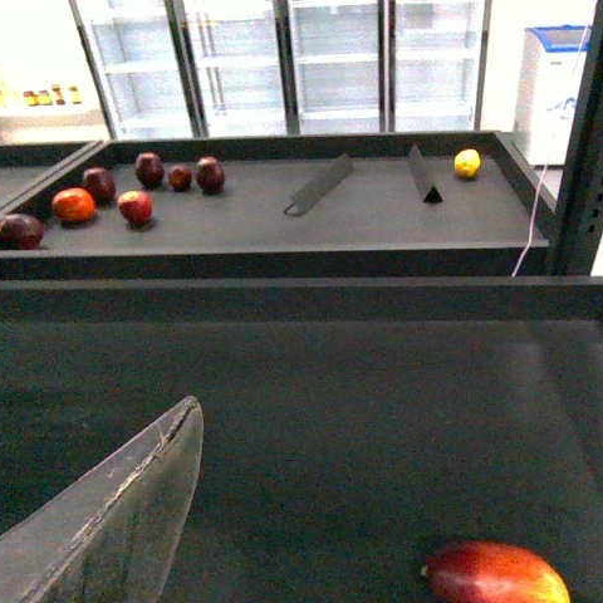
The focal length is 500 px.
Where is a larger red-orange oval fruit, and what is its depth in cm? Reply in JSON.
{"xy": [467, 570], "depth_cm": 44.7}
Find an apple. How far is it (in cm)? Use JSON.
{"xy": [135, 204], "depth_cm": 114.1}
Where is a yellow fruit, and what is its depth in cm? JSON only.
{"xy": [467, 162], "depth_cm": 131.0}
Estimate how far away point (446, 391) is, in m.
0.690
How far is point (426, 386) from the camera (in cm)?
69.7
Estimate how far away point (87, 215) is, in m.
1.185
